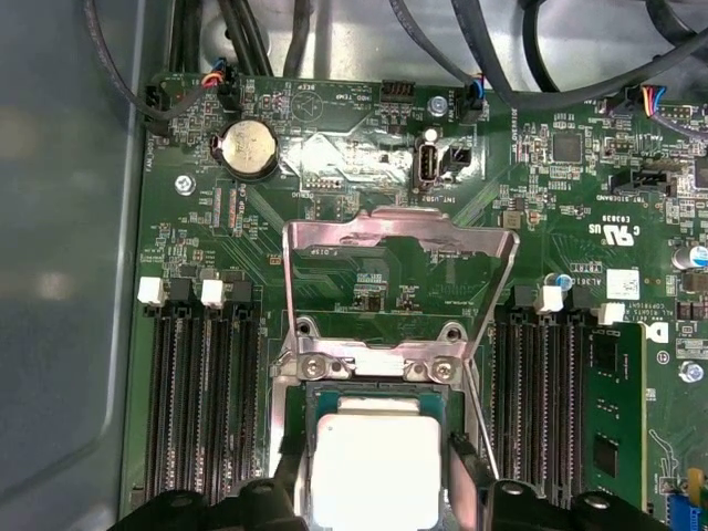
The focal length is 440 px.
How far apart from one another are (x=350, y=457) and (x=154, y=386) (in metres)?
0.073

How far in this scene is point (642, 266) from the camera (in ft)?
0.554

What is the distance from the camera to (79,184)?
12.8 cm

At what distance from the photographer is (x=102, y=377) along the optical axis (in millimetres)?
145

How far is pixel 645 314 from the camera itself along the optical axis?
168 millimetres

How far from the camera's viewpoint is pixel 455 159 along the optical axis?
16.2 cm

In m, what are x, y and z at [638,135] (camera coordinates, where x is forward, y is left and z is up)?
(0.173, -0.114, 0.053)

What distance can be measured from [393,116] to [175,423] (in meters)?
0.139

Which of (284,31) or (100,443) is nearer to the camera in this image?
(100,443)

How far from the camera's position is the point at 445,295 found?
16.5 cm

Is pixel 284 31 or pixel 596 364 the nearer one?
pixel 596 364

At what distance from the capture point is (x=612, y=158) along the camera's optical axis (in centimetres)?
17.1

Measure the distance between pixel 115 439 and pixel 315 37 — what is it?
0.175 metres

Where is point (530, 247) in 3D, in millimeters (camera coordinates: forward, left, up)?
(168, -68, 9)

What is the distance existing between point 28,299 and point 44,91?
0.053m

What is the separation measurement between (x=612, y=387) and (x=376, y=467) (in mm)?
83

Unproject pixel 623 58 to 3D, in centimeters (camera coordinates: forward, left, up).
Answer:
(18.9, -11.8, 9.2)

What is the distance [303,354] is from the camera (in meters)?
0.155

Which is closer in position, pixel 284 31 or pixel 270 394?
pixel 270 394

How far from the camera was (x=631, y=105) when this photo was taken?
0.163 meters

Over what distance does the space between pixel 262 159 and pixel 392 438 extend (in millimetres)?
108
